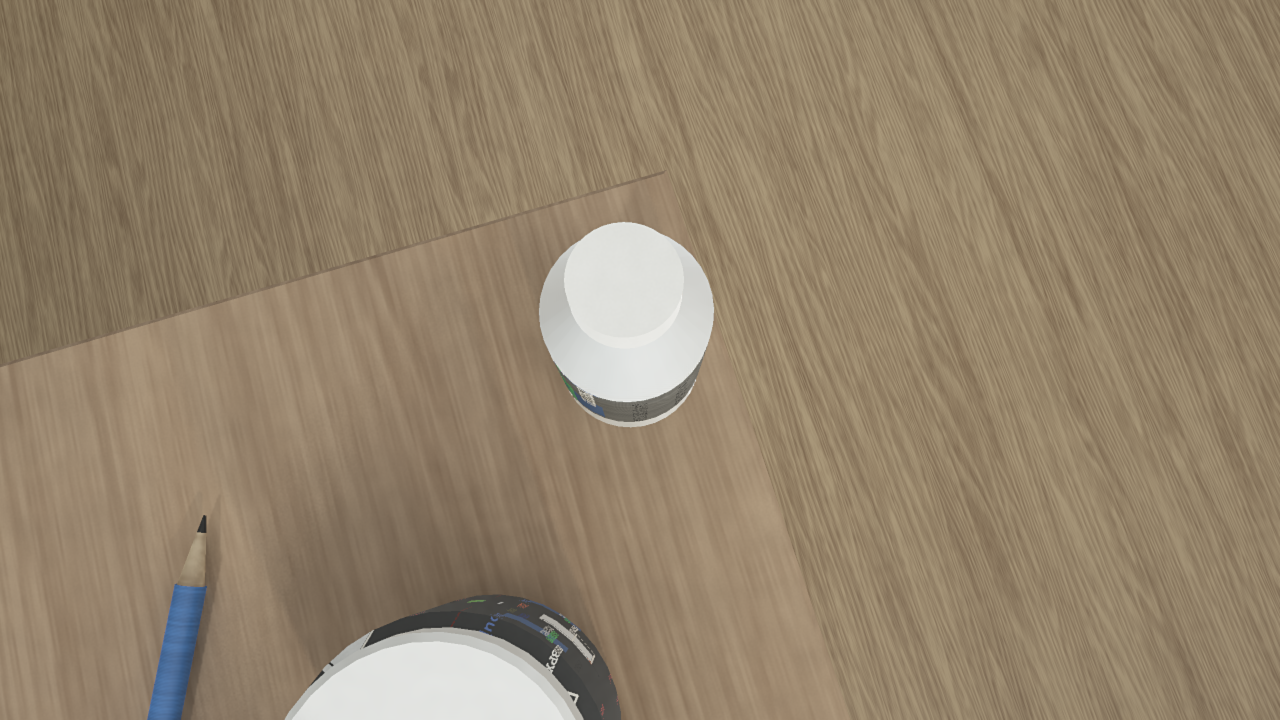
Input: I need the actual distance from the bottle seen at (627,323) to the spot at (1122,116), not the on-screen one. Report lengths in mm.
Output: 1248
Input: How far from the camera would you say the bottle seen at (627,323) is (mm)?
Output: 221
Input: How far does the camera sit from the spot at (619,255) (mm)?
Output: 225
Input: Distance of the spot at (839,388) from the lens (mm)?
Output: 1154
Input: For this photo, is the spot at (753,380) or the spot at (358,696) closer to the camera?
Output: spot at (358,696)
Input: Camera-to-spot at (1052,245) range (mm)?
Output: 1190
Input: What's the range from the camera to the spot at (268,275) (mm)?
Output: 1187
Input: how far away is the spot at (1122,116) from the camera in this shot
Report lengths in mm.
Output: 1226
